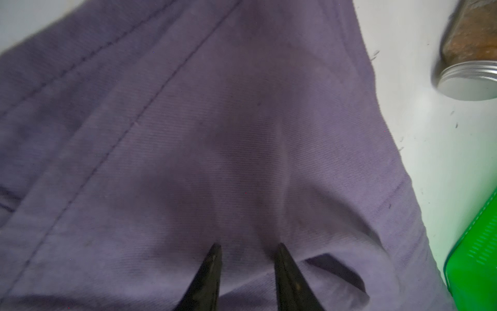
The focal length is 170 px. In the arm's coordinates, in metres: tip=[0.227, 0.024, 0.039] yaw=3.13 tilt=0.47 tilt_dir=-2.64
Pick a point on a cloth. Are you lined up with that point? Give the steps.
Cloth: at (192, 123)
Spot straight below the gripper: (232, 224)
Gap right in the picture ≈ -0.021 m
Gap up in the picture ≈ 0.064 m
Picture right, in the arm's axes = (cos(yaw), sin(yaw)) = (cos(3.13), sin(3.13)) = (-1.000, 0.012)
Picture up, in the arm's axes = (-sin(yaw), cos(yaw)) = (-0.012, -1.000)
Move = gap right × picture right + gap up × picture up = -0.021 × (-1.000, 0.012) + 0.064 × (-0.012, -1.000) = (0.020, -0.064) m
Target = tip + move = (0.227, 0.024) + (0.020, -0.064) = (0.247, -0.040) m
Distance to move = √(0.020² + (-0.064)²) = 0.067 m
Lined up (within 0.02 m)? 0.067 ≥ 0.02, so no
